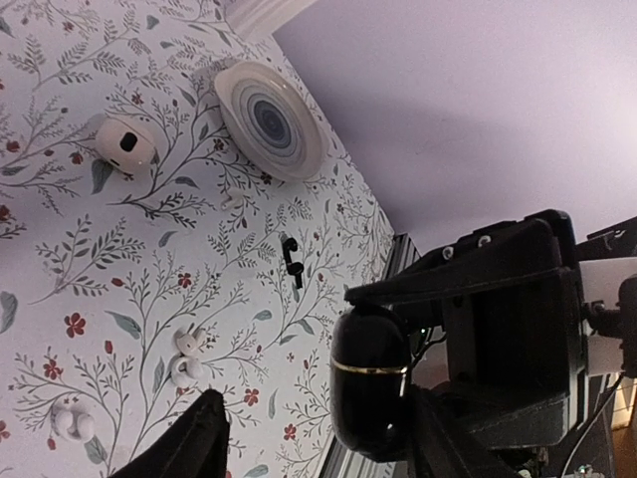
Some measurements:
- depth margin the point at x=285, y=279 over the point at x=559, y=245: 0.260 m
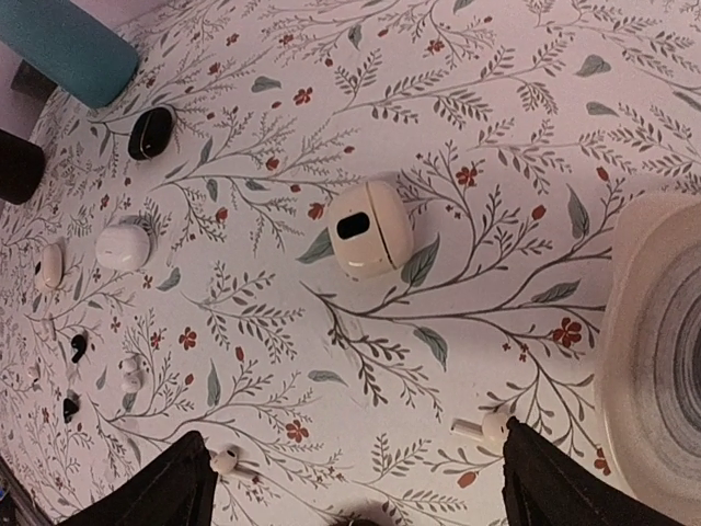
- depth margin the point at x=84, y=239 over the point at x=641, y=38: 0.135 m
